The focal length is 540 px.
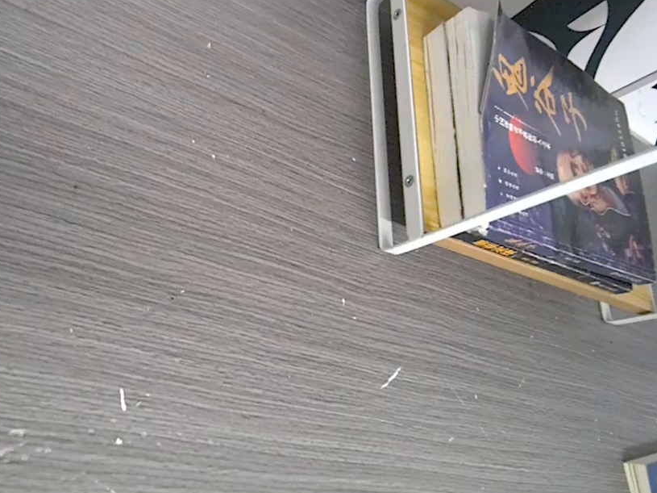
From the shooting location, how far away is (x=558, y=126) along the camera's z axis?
18.11 inches

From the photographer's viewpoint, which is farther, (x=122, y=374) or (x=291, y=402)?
(x=291, y=402)

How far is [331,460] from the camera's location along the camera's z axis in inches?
12.71

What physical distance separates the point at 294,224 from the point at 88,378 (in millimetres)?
163

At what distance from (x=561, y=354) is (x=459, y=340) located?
0.13 meters

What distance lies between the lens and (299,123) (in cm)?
38.0

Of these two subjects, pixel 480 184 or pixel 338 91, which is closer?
pixel 480 184

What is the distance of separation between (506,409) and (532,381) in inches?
1.74

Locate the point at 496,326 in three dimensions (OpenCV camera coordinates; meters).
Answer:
(0.121, 0.058, 0.469)

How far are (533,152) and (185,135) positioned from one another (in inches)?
9.55

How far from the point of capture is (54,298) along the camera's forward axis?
0.23m

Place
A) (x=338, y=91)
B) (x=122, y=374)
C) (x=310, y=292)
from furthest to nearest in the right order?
1. (x=338, y=91)
2. (x=310, y=292)
3. (x=122, y=374)

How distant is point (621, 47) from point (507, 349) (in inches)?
15.28

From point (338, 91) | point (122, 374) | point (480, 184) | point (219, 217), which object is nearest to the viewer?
point (122, 374)

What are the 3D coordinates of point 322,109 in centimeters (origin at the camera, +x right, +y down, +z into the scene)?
(-0.8, -9.1, 40.0)

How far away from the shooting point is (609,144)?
512 mm

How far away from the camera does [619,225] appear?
1.605 ft

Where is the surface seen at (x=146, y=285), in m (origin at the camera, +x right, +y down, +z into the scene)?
(-0.094, 0.019, 0.269)

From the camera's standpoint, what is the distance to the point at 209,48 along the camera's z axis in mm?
343

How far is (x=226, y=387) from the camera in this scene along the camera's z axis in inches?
11.25

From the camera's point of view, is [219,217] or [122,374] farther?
[219,217]

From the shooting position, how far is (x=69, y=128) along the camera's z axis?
0.26 metres

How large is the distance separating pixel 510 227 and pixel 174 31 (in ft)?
0.79
